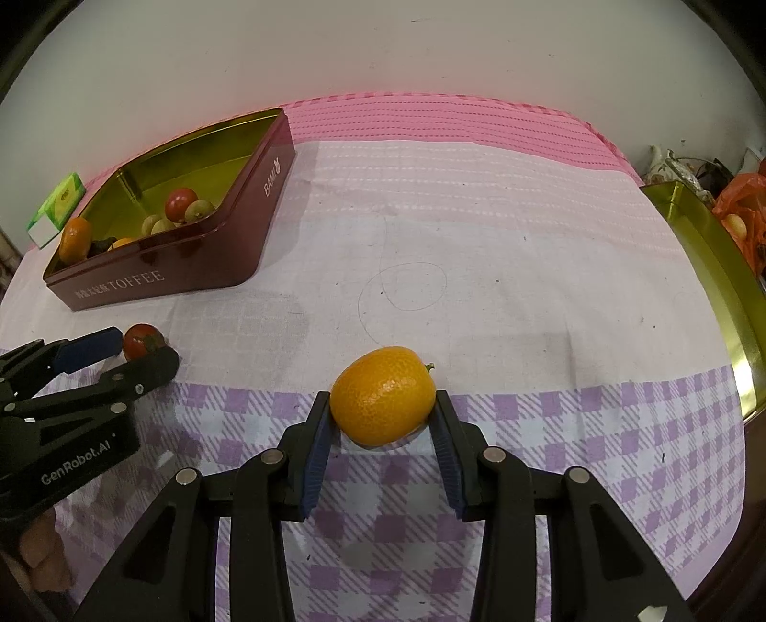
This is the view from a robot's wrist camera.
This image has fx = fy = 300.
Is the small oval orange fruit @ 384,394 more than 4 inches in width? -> Nope.
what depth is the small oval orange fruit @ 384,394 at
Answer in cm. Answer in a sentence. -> The distance from the camera to the small oval orange fruit @ 384,394 is 9.8 centimeters.
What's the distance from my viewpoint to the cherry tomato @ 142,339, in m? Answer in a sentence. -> From the lens, the cherry tomato @ 142,339 is about 0.121 meters away.
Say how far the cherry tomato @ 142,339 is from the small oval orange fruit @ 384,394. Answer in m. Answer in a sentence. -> The distance of the cherry tomato @ 142,339 from the small oval orange fruit @ 384,394 is about 0.132 meters.
